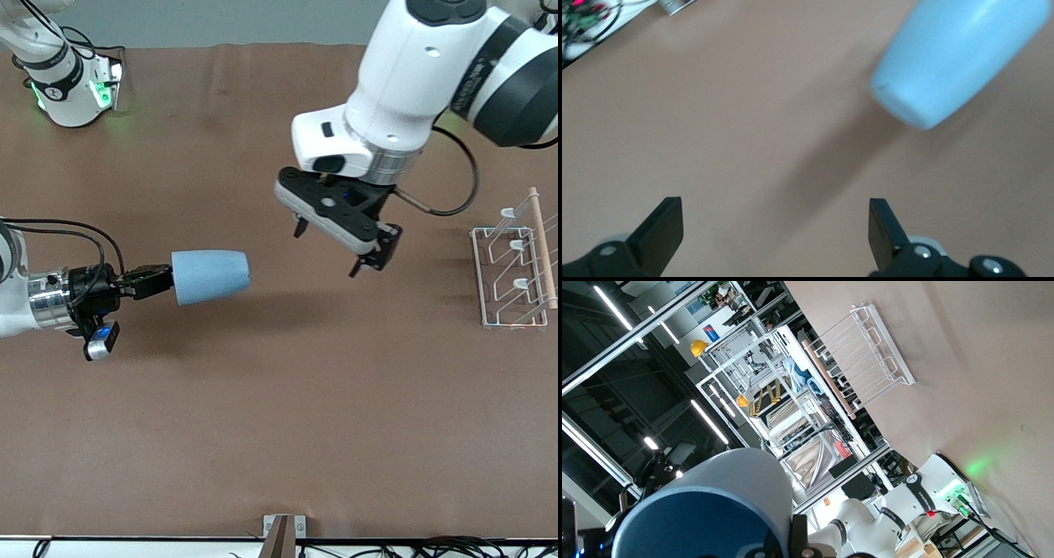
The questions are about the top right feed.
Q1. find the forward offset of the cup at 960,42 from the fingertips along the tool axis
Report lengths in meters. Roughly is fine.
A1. The axial distance from the jaws to the cup at 960,42 is 0.03 m.

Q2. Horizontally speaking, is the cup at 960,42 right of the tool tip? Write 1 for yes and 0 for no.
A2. 1

